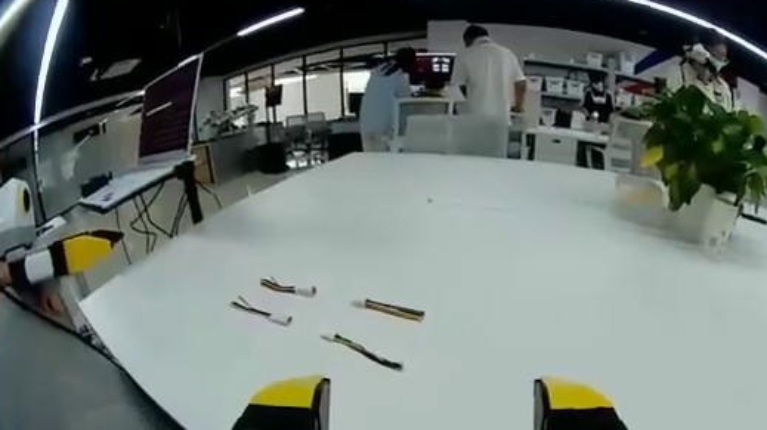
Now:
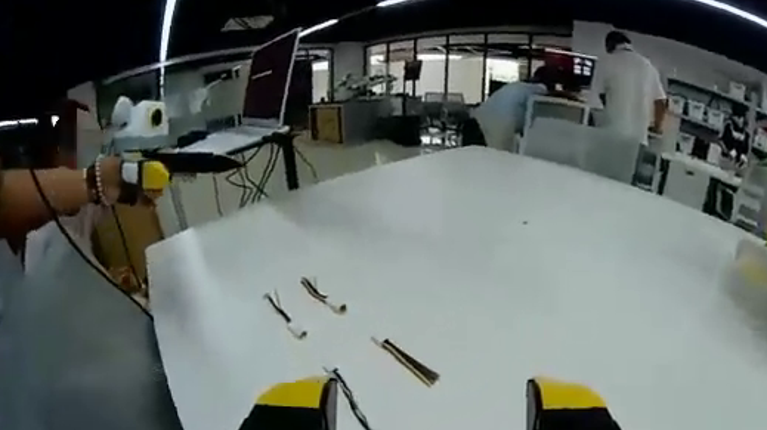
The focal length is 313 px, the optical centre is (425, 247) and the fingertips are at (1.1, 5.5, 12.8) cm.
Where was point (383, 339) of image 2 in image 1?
[364, 300]
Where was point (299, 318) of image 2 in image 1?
[277, 309]
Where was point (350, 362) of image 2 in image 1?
[344, 325]
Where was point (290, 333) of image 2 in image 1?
[274, 323]
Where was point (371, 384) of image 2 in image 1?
[372, 335]
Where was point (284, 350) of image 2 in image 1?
[274, 338]
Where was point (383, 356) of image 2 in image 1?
[370, 313]
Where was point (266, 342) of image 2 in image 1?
[252, 337]
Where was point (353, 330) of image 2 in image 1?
[332, 303]
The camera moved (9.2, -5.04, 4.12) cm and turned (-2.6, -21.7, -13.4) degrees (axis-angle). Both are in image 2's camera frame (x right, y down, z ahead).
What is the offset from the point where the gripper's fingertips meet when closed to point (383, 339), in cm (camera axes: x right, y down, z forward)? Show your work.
Same point in image 1: (364, 300)
Lens distortion: small
With the camera's turn undone = (364, 300) rotated by (2.6, 21.7, 13.4) degrees = (474, 284)
Disparity in x = 474 - 383 = 91 px
Pixels from centre = 474 - 425 = 49 px
Depth = (focal length * move right - pixels from centre * move ahead) / disparity = (313 * 9.2 - 49 * 4.12) / 91 = (2879.6 - 201.88) / 91 = 2677.72 / 91 = 29.4 cm
Right of the camera ~ -4.1 cm
Down from the camera ~ 9.1 cm
Offset = (right, down, depth) - fingertips = (-4.1, 9.1, 29.4) - (1.1, 5.5, 12.8) = (-5.2, 3.6, 16.6) cm
Between the fingers? no
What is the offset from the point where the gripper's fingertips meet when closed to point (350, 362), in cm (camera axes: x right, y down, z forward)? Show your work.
Same point in image 1: (344, 325)
Lens distortion: small
With the camera's turn undone = (344, 325) rotated by (2.6, 21.7, 13.4) degrees = (450, 301)
Disparity in x = 450 - 350 = 100 px
Pixels from centre = 450 - 425 = 25 px
Depth = (focal length * move right - pixels from centre * move ahead) / disparity = (313 * 9.2 - 25 * 4.12) / 100 = (2879.6 - 103) / 100 = 2776.6 / 100 = 27.8 cm
Right of the camera ~ -7.1 cm
Down from the camera ~ 11.0 cm
Offset = (right, down, depth) - fingertips = (-7.1, 11.0, 27.8) - (1.1, 5.5, 12.8) = (-8.2, 5.5, 15.0) cm
Between the fingers? no
